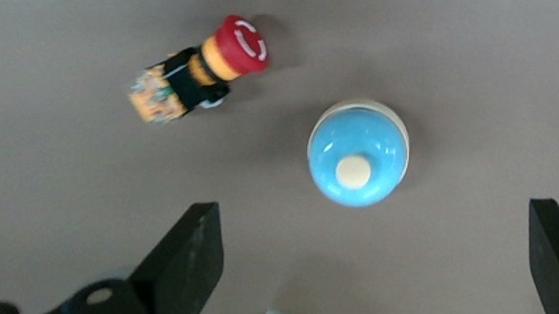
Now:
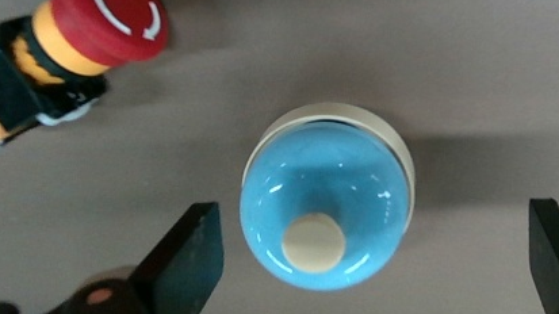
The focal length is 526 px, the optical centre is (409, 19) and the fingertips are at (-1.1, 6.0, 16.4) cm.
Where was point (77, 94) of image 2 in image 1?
[219, 91]
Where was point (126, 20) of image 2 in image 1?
[253, 49]
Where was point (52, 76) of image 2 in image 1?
[209, 80]
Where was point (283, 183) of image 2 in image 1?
[334, 142]
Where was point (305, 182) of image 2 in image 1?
[346, 141]
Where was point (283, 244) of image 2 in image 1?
[336, 171]
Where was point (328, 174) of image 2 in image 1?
[360, 137]
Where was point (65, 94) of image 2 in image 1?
[214, 91]
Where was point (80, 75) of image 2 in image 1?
[223, 80]
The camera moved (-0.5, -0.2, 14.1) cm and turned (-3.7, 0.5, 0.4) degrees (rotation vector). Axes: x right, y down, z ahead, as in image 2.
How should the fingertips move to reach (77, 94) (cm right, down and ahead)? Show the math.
Match in image 1: (219, 91)
Lens distortion: small
Corrected for the turn = (219, 91) rotated by (3.7, -0.5, -0.4) degrees = (215, 58)
Disparity in x = 215 - 77 = 138 px
Pixels from centre = 215 - 409 = -194 px
Depth = (focal length · move right - pixels from centre · move ahead) / disparity = (526 · (-0.5) - (-194) · 14.1) / 138 = (-263 - (-2735.4)) / 138 = 2472.4 / 138 = 17.9 cm
Right of the camera = (x - centre x) · depth / focal length = (77 - 409) · 17.9 / 526 = -11.3 cm
Down from the camera = (y - centre y) · depth / focal length = (94 - 19) · 17.9 / 526 = 2.6 cm
From the fingertips = (right, down, depth) - fingertips = (-11.3, 2.6, 17.9) - (-1.1, 6.0, 16.4) = (-10.2, -3.4, 1.5) cm
Would closing now pinch that exact spot? no
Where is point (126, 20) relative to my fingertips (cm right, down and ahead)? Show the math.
Match in image 1: (253, 49)
Lens distortion: small
Corrected for the turn = (253, 49) rotated by (3.7, -0.5, -0.4) degrees = (248, 16)
Disparity in x = 248 - 126 = 122 px
Pixels from centre = 248 - 409 = -161 px
Depth = (focal length · move right - pixels from centre · move ahead) / disparity = (526 · (-0.5) - (-161) · 14.1) / 122 = (-263 - (-2270.1)) / 122 = 2007.1 / 122 = 16.5 cm
Right of the camera = (x - centre x) · depth / focal length = (126 - 409) · 16.5 / 526 = -8.9 cm
Down from the camera = (y - centre y) · depth / focal length = (20 - 19) · 16.5 / 526 = 0.0 cm
From the fingertips = (right, down, depth) - fingertips = (-8.9, 0.0, 16.5) - (-1.1, 6.0, 16.4) = (-7.8, -6.0, 0.1) cm
Would closing now pinch that exact spot? no
